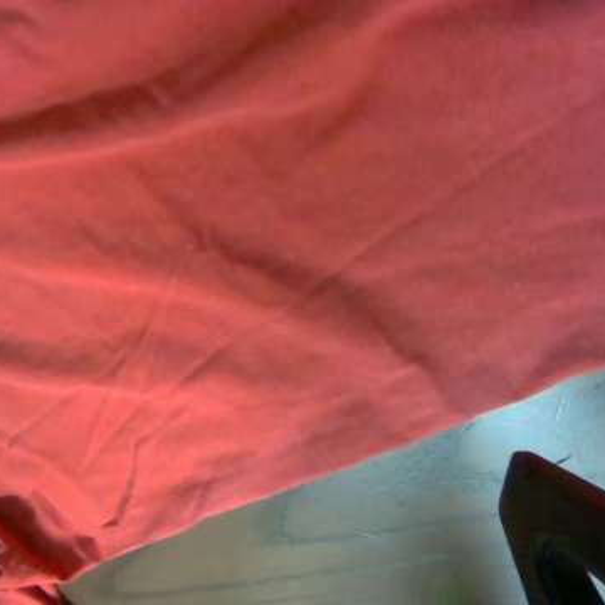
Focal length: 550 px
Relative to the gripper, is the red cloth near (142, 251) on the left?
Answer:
yes
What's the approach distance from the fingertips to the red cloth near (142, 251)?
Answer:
133 mm
